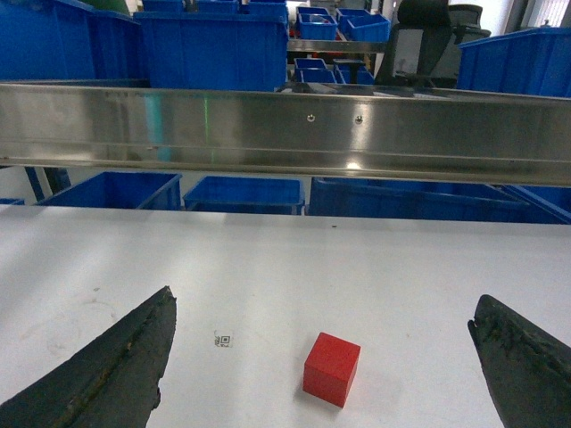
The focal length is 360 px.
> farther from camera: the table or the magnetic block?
The table
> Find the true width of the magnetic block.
3.7 centimetres
